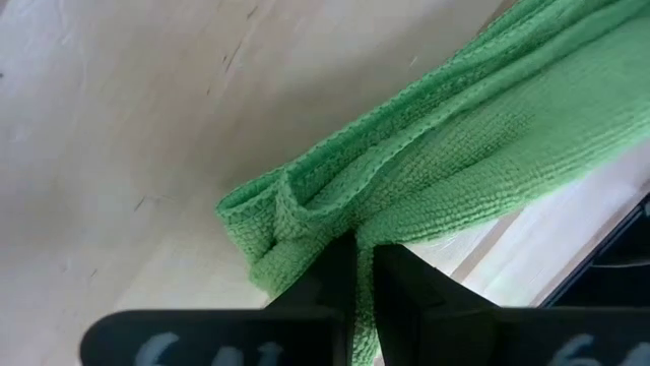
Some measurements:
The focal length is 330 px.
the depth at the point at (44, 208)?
7.8 cm

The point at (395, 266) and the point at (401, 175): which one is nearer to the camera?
The point at (395, 266)

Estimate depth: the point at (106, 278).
9.2 cm

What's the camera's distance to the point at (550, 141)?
10.0 cm

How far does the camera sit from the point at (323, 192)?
10.0 cm

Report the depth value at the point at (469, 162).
10.4 cm

